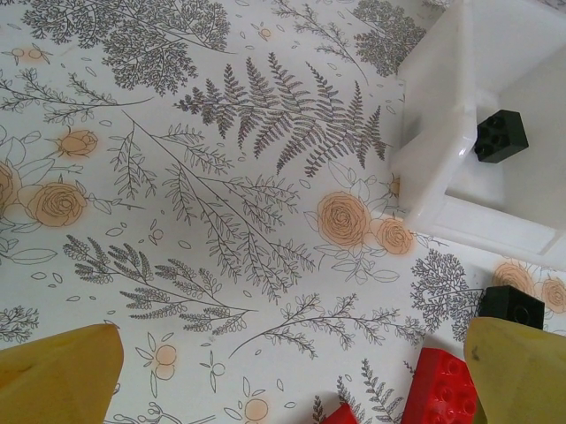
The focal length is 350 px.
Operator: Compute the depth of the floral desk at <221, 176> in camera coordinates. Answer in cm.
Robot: approximately 22.6 cm
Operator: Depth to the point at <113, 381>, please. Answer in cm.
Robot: approximately 9.2 cm
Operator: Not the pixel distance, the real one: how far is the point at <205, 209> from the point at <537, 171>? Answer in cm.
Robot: approximately 25.0 cm
